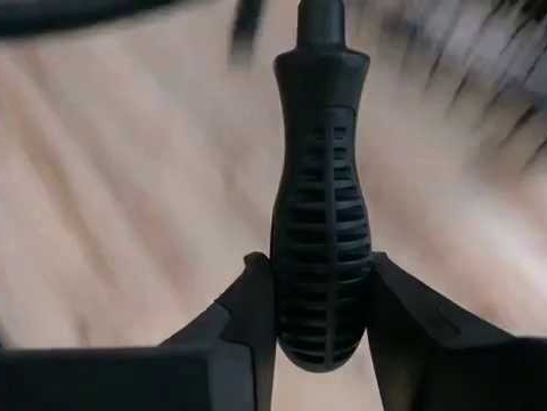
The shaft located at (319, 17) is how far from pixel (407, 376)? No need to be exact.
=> 8 cm
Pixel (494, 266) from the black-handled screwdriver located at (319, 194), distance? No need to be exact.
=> 27 cm
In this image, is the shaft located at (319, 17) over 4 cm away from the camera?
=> Yes
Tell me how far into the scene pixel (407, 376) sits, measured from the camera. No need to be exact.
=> 7 cm
